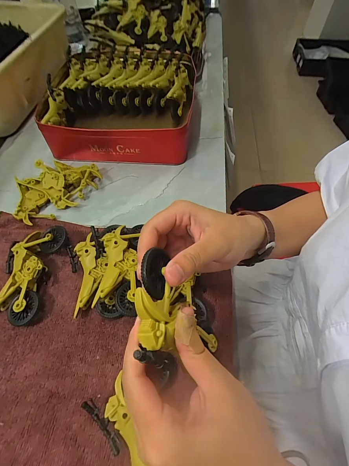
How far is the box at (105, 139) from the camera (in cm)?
45.3
